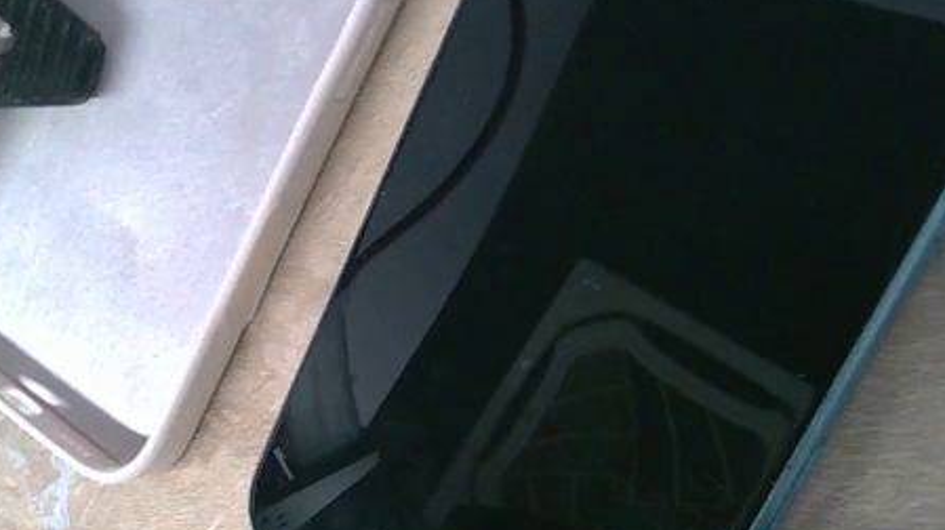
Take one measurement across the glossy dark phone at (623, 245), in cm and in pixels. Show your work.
Real size ≈ 6.9 cm
Opposite edges: (403, 144), (862, 355)
Size in the image = √((862 - 403)² + (355 - 144)²) = 505 px
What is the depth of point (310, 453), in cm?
13.3
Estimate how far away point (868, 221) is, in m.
0.087
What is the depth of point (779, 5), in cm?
9.6
